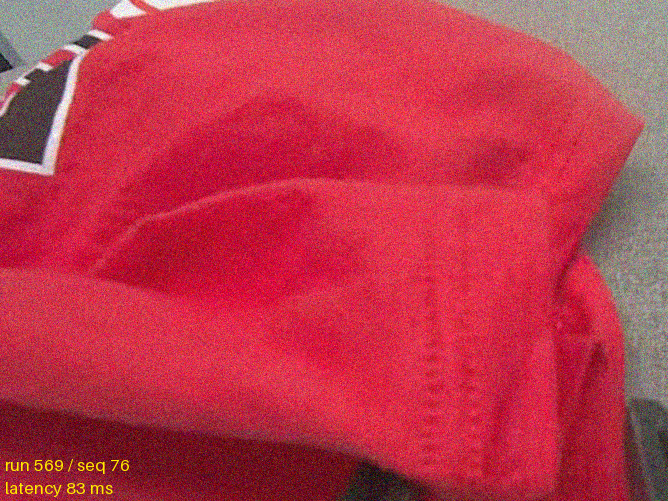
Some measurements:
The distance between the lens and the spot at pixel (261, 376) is 4.3 inches.
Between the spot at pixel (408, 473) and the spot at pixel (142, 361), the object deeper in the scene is the spot at pixel (142, 361).
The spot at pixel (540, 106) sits 6.4 inches from the camera.
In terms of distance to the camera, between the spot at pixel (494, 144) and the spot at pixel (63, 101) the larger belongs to the spot at pixel (63, 101).
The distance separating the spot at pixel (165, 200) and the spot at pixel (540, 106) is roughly 3.7 inches.
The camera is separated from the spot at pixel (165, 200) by 7.2 inches.
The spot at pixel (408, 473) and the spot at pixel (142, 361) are 2.0 inches apart.
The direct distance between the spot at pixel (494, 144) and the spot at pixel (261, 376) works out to 3.2 inches.
